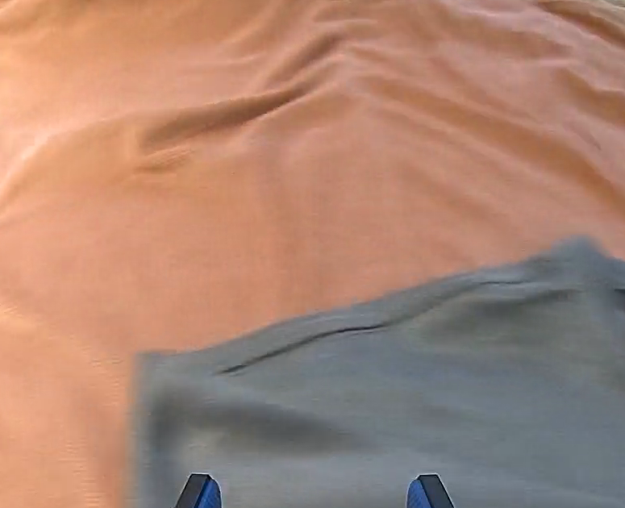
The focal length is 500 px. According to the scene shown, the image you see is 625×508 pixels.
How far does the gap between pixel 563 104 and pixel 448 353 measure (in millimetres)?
235

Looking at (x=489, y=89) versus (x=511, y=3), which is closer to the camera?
(x=489, y=89)

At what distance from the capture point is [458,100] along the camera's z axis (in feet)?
0.979

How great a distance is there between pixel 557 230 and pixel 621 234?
4.2cm

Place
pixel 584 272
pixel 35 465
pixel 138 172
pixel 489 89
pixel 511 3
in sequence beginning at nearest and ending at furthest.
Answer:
pixel 35 465 → pixel 584 272 → pixel 138 172 → pixel 489 89 → pixel 511 3

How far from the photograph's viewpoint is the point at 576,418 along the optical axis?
6.05 inches

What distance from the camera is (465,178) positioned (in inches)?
9.84

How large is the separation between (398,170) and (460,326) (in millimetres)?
100

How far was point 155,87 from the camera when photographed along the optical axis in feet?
0.990

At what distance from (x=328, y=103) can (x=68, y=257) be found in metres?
0.168

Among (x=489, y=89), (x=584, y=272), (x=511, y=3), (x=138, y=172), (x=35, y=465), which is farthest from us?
(x=511, y=3)

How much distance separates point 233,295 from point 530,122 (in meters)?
0.216

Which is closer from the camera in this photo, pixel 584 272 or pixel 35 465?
pixel 35 465

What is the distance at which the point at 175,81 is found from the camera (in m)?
0.308

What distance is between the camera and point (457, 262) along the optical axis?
212 mm

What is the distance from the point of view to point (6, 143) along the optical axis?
0.906ft

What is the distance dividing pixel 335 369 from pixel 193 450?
56 mm

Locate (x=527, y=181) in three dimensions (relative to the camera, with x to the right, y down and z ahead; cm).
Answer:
(11.5, -4.4, 25.2)

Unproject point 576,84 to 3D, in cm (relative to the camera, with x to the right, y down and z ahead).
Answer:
(19.6, -13.9, 32.6)

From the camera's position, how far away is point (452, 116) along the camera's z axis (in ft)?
0.940

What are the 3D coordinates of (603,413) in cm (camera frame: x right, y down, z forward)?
(10.9, 5.4, 15.5)

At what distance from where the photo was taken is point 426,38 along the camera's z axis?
0.354 metres

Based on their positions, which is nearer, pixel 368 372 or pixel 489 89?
pixel 368 372
